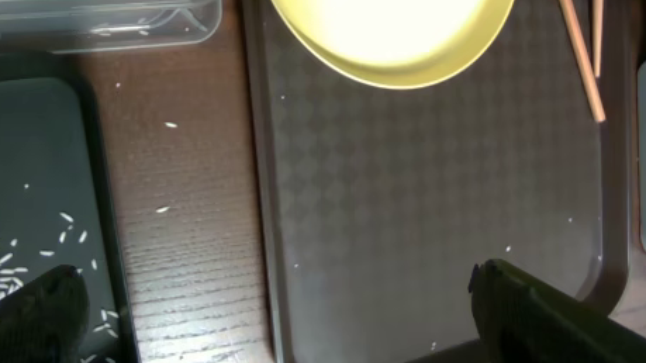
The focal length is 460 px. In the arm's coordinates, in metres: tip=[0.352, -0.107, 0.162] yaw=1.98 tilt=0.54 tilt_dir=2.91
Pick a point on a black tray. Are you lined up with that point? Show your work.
Black tray: pixel (420, 179)
Going straight down, the gripper lands at: (170, 176)
Offset right in the image ≈ 0.163 m
Offset up in the image ≈ -0.008 m
Image right, in the arm's axes = (cos(yaw), sin(yaw)) = (cos(1.98), sin(1.98)) = (-0.398, 0.917)
Image up, in the arm's axes = (-sin(yaw), cos(yaw)) = (-0.917, -0.398)
Move = offset right · image right + offset up · image up = 0.163 · (-0.398, 0.917) + (-0.008) · (-0.917, -0.398) = (-0.058, 0.153) m
Goal = tip + move = (0.352, -0.107) + (-0.058, 0.153) = (0.294, 0.046) m
Distance to move = √((-0.058)² + 0.153²) = 0.164 m
Lined up (within 0.02 m)? 0.164 ≥ 0.02, so no
